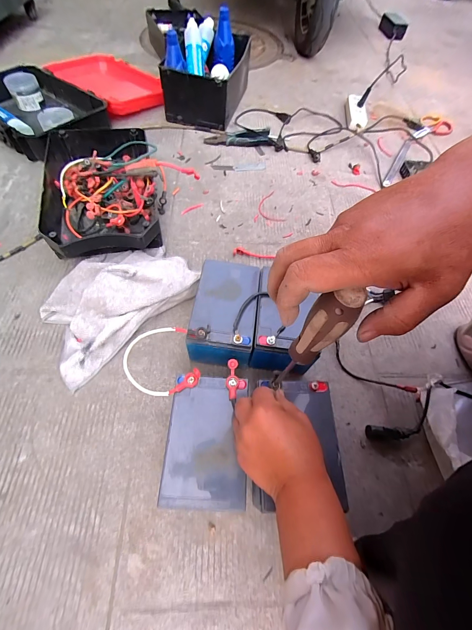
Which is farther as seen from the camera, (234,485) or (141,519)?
(141,519)

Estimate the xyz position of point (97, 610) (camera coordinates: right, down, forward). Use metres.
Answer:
(-0.166, 0.353, 0.335)

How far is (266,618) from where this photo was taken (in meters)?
0.34

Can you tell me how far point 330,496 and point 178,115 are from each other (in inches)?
38.11

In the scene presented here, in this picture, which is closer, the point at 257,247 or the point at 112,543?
the point at 112,543

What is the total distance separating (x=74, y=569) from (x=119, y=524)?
0.07m

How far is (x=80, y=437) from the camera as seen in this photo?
16.66 inches

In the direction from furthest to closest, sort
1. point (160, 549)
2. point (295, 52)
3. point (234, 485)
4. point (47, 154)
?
point (295, 52) → point (47, 154) → point (160, 549) → point (234, 485)

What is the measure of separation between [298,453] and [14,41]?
1.84 m

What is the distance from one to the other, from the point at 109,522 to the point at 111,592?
7.1 cm

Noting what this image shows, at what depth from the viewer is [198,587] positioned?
1.147 ft

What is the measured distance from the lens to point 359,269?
17.2cm

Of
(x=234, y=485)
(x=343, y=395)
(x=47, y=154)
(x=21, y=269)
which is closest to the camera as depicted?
(x=234, y=485)

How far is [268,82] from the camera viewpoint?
3.204 ft

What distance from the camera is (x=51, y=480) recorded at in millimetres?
395

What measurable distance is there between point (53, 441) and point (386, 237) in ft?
1.64

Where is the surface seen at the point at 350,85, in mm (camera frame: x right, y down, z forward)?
(415, -832, 1017)

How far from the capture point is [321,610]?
17.2 centimetres

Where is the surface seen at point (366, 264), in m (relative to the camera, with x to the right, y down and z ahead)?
(0.079, -0.031, 0.170)

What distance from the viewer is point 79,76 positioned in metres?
1.01

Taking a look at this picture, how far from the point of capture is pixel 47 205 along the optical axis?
580mm

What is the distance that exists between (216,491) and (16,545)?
0.28 meters

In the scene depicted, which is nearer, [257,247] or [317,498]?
[317,498]
